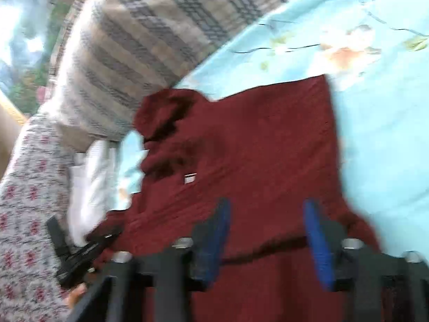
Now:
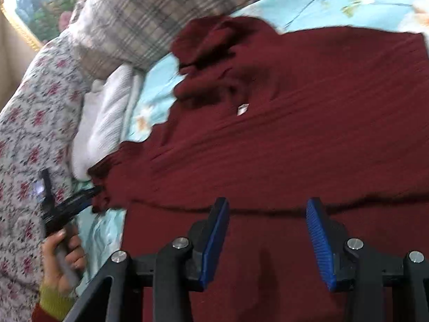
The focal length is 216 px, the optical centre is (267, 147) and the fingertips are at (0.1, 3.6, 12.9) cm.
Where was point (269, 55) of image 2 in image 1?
[204, 126]
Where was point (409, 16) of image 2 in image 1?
[316, 57]
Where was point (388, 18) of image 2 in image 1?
[297, 65]
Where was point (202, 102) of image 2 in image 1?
[162, 174]
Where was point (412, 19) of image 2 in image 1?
[319, 59]
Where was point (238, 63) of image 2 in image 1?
[184, 136]
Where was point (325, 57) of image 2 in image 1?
[246, 119]
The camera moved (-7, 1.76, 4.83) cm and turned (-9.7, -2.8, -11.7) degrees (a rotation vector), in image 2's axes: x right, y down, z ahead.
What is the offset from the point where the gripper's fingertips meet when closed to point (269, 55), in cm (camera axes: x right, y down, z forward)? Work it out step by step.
In image 1: (204, 126)
Lens distortion: too large to triangulate
Estimated depth ≈ 26.1 cm
Right of the camera ≈ 0.3 cm
Down from the camera ≈ -11.9 cm
From the fingertips = (right, down, depth) - fingertips = (0.3, -11.9, 26.1) - (0.1, 3.6, 12.9) = (0.2, -15.5, 13.2) cm
If I closed now, would that point be between the fingertips? no
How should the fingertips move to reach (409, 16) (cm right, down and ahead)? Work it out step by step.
In image 1: (316, 57)
Lens distortion: too large to triangulate
Estimated depth ≈ 18.2 cm
Right of the camera ≈ 17.2 cm
Down from the camera ≈ -15.8 cm
From the fingertips = (right, down, depth) - fingertips = (17.2, -15.8, 18.2) - (0.1, 3.6, 12.9) = (17.1, -19.4, 5.3) cm
If I closed now, would that point be between the fingertips? no
